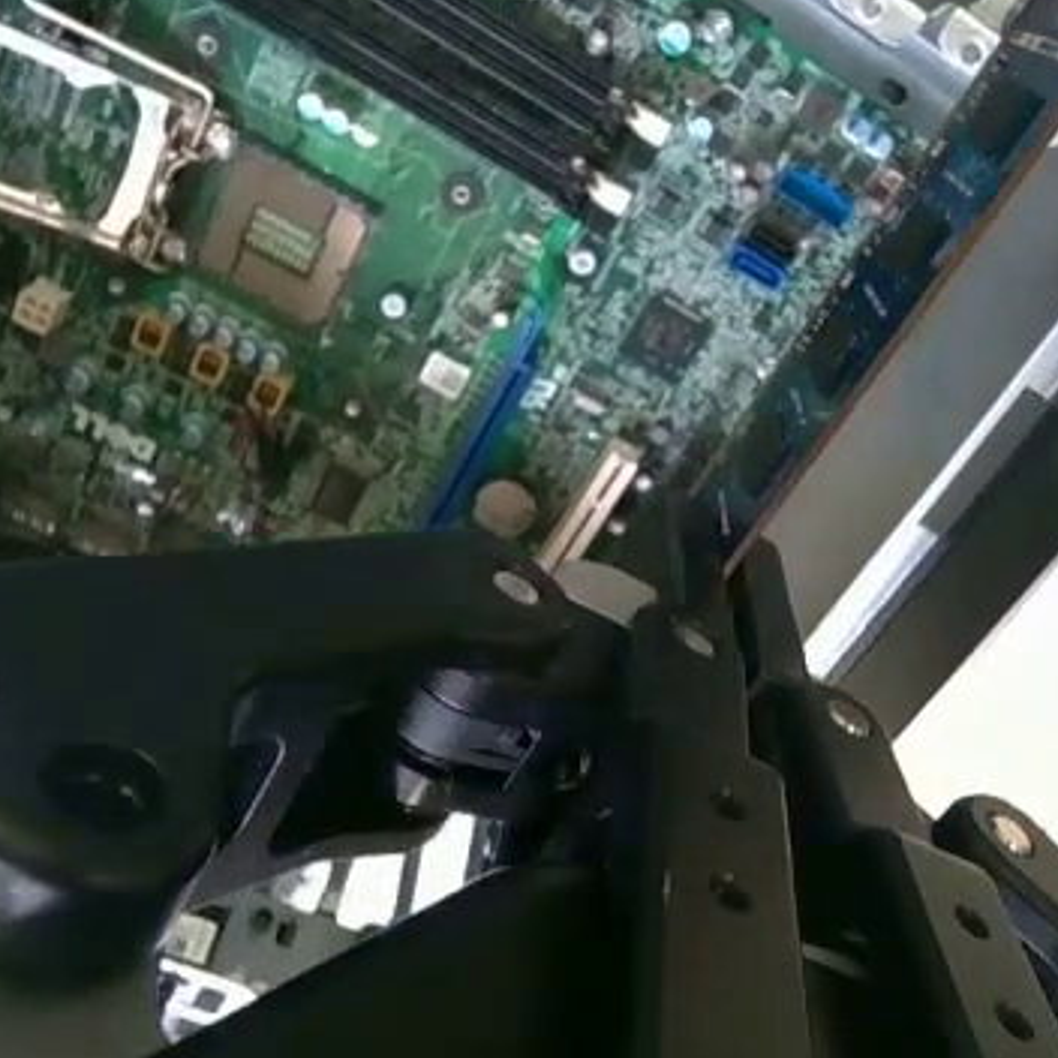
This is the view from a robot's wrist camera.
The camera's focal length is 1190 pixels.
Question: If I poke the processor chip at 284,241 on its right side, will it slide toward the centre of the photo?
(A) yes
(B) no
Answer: (B)

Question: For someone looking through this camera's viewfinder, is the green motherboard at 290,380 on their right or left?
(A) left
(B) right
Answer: (A)

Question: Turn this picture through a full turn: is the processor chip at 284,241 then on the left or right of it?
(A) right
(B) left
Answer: (B)

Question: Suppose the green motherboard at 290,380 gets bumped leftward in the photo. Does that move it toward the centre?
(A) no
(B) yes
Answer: (A)

